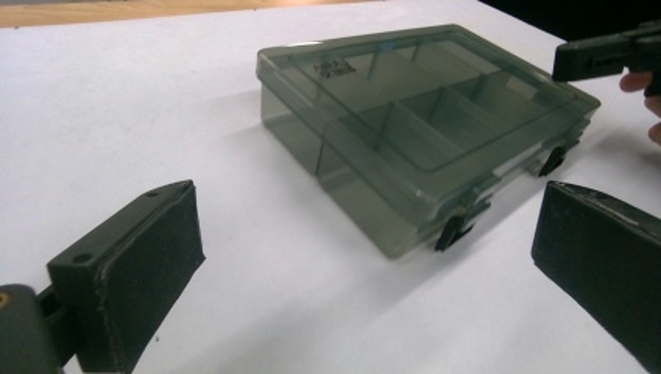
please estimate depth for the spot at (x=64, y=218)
About 6 in.

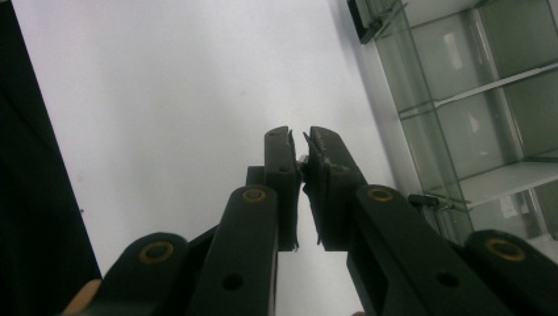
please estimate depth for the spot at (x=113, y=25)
About 7 in.

